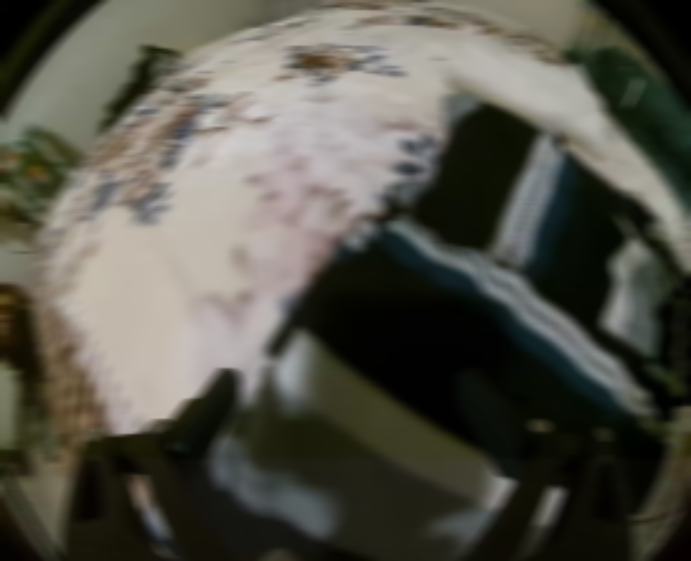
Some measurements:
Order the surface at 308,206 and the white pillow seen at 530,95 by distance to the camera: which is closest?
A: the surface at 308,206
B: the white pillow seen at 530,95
A
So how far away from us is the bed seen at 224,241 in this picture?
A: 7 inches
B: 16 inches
A
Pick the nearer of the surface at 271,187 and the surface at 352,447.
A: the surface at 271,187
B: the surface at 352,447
B
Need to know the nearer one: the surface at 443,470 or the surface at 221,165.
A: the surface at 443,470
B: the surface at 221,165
A
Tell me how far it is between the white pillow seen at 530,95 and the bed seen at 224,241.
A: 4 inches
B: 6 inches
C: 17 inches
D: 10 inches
C
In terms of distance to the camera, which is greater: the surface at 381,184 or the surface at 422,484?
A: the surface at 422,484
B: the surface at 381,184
B
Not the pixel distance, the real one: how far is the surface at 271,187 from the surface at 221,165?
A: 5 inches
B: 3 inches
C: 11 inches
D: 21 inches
B
